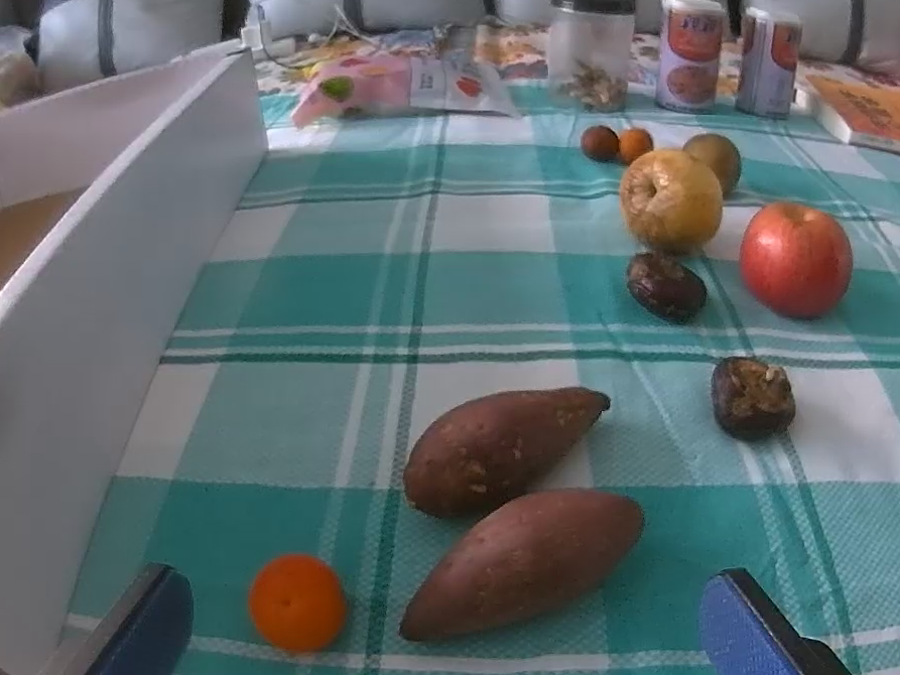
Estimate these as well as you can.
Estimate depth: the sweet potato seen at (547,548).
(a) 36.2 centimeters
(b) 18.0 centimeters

(b) 18.0 centimeters

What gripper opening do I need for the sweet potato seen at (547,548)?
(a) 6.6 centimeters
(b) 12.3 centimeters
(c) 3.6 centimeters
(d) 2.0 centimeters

(c) 3.6 centimeters

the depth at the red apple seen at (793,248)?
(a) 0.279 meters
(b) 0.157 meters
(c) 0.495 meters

(a) 0.279 meters

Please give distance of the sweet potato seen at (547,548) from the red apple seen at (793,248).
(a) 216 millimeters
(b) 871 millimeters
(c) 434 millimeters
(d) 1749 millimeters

(a) 216 millimeters

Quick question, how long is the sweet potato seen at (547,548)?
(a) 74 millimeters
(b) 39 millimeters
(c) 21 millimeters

(a) 74 millimeters

